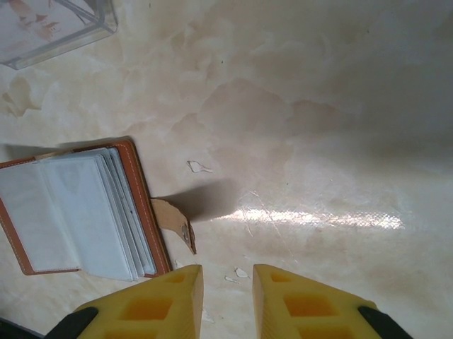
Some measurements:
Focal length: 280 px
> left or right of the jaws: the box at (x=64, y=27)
left
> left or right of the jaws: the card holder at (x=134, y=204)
left
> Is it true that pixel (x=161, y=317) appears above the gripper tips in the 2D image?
No
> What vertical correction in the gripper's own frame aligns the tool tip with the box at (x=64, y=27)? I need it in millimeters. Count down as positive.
-79
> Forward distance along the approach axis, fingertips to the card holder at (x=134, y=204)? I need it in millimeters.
90
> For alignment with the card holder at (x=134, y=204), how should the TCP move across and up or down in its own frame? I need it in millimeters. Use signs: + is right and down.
-62, 28
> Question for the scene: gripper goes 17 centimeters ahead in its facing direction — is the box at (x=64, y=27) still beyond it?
No
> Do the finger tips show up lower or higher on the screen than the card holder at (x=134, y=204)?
Lower
